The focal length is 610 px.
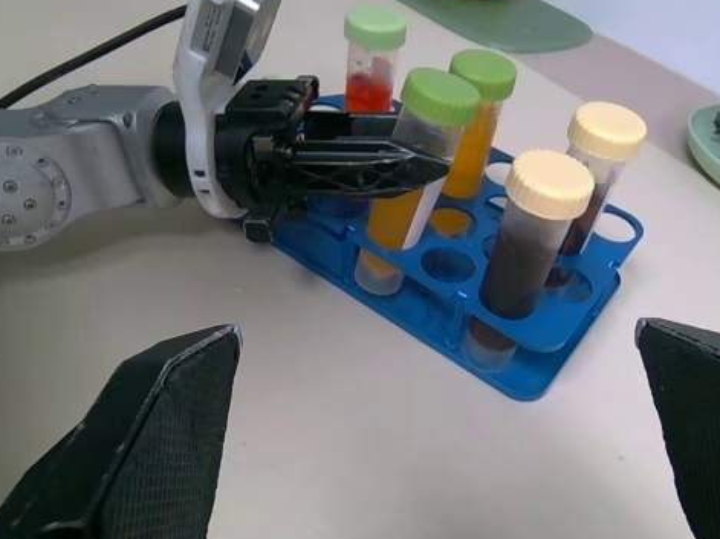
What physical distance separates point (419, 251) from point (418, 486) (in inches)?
4.75

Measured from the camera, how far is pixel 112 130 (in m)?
0.29

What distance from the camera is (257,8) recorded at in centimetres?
25.2

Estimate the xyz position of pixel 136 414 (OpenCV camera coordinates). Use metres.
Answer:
(-0.025, 0.016, 0.067)

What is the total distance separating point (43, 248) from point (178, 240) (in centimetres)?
7.0

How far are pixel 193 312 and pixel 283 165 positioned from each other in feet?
0.30

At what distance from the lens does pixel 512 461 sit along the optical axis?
0.27m

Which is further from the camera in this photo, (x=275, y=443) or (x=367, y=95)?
(x=367, y=95)

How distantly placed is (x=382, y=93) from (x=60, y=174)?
7.29 inches

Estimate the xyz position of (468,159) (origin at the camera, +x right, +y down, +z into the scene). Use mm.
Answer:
(62, -62, 345)

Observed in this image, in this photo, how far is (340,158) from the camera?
279 mm

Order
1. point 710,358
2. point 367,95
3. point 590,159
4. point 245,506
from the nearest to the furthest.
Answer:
point 710,358
point 245,506
point 590,159
point 367,95

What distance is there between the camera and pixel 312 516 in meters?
0.24

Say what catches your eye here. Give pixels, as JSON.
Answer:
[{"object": "rack", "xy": [546, 359]}]

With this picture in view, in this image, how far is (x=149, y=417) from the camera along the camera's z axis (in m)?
0.07

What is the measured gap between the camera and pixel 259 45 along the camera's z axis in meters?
0.28

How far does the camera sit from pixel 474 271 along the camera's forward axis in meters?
0.31
